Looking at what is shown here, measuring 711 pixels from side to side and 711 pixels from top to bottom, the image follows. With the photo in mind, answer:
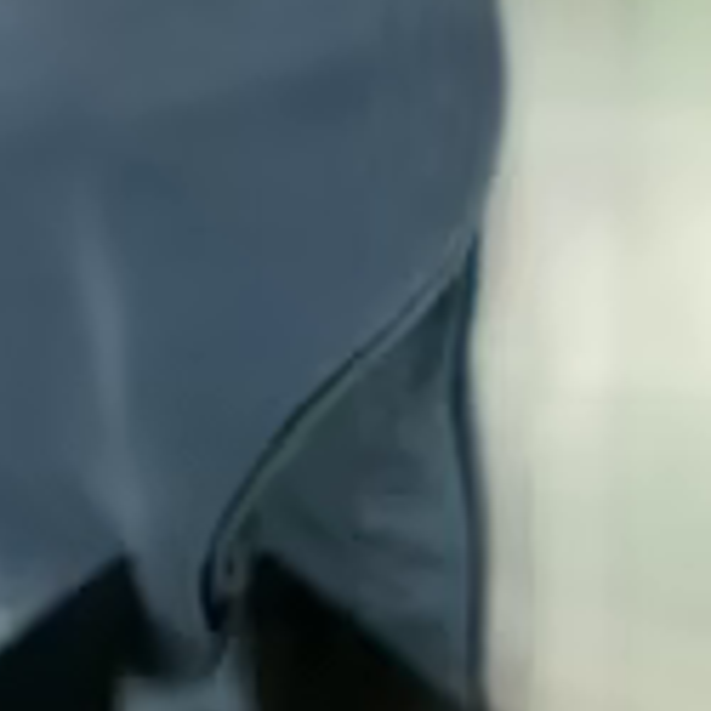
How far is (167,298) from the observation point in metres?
0.246

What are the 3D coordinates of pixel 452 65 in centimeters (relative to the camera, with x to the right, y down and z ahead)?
(1.5, -4.5, 20.5)

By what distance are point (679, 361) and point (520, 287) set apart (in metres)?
0.027

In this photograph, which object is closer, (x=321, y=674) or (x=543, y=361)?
(x=321, y=674)

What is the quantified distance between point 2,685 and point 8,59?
0.139m

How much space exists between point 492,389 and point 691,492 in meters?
0.036

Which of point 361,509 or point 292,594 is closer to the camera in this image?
point 292,594

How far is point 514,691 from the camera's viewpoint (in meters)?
0.252

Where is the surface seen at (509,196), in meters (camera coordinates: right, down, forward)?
(0.024, -0.025, 0.209)

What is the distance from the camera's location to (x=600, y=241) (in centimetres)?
20.3

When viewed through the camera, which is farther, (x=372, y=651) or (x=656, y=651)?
(x=656, y=651)

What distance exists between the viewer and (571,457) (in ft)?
0.731

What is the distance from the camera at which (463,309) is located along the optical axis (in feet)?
0.731

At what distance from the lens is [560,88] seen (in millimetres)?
195

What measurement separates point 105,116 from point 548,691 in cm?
13.3

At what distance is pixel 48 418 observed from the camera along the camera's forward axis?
265mm

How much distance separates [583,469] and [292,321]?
5.6 cm

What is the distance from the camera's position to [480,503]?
23.8 centimetres

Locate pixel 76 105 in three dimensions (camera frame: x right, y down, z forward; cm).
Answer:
(-5.2, -4.7, 23.8)

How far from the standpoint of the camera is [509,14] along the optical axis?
0.196 meters

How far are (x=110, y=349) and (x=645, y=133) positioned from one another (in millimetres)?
114
